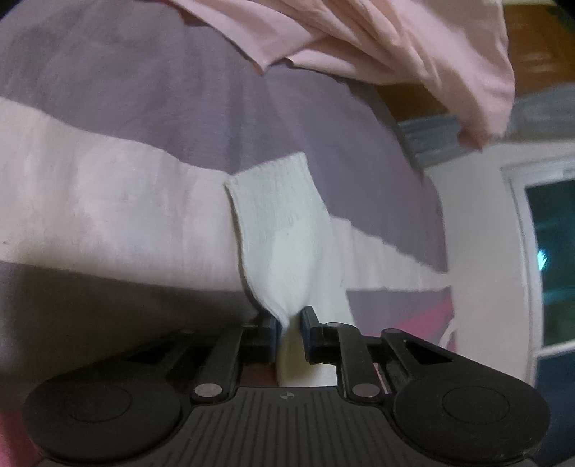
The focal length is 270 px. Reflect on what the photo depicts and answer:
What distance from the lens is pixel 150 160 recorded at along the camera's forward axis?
0.285 feet

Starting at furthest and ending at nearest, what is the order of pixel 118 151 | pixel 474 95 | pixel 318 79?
pixel 474 95
pixel 318 79
pixel 118 151

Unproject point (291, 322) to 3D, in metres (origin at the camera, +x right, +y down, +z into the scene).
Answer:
(0.003, 0.039, 0.138)

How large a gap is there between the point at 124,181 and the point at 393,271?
1.063ft

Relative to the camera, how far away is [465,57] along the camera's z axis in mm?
230

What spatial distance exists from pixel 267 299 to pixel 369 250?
0.520ft

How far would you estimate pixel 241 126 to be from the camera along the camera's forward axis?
13.2 centimetres

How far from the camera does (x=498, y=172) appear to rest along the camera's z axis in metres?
0.907

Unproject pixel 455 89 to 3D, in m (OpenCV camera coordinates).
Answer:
(0.210, -0.199, 0.244)

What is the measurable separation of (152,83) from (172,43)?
1.27 inches

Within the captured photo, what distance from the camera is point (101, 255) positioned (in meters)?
0.070

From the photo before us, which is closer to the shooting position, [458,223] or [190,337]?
[190,337]

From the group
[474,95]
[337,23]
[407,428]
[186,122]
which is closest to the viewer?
[407,428]

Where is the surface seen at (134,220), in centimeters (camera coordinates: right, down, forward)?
(-5.3, -1.0, 8.2)

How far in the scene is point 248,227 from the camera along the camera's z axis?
128mm

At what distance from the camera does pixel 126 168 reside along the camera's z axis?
0.259 feet

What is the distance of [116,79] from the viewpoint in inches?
2.83

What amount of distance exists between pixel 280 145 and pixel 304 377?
139 millimetres

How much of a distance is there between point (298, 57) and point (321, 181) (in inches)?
4.51

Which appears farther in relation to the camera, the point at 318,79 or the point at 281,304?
the point at 318,79

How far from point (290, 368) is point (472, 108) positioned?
39.4cm

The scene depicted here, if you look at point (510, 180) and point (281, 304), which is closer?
point (281, 304)

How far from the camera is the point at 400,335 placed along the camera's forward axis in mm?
89
